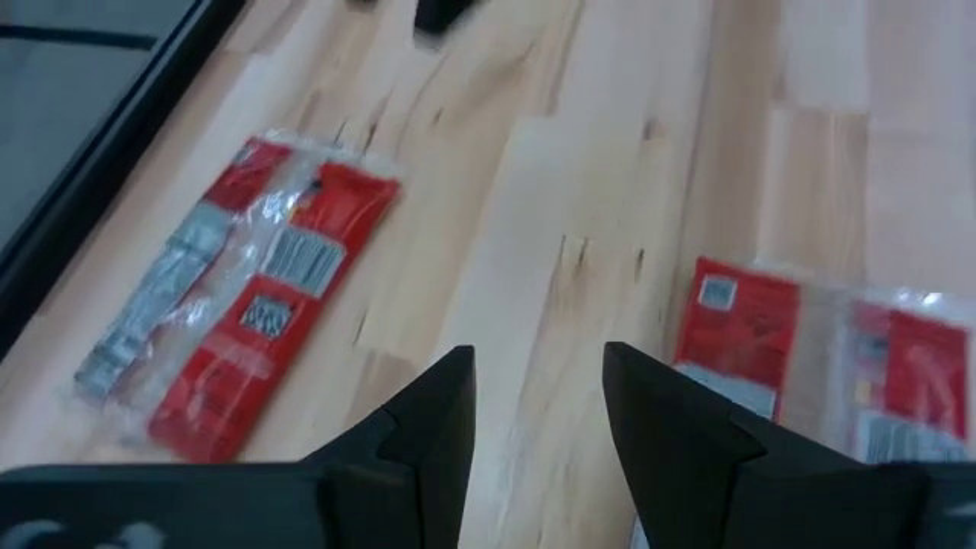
**Is the red popcorn packet at (221, 389) located on the left relative to the gripper in this image?**
Yep

**depth of the red popcorn packet at (221, 389)
Report lengths in cm.**
21.5

**by how far is the red popcorn packet at (221, 389) above or below the gripper axis in the wrist cam image
Report lengths in cm.**
down 6.3

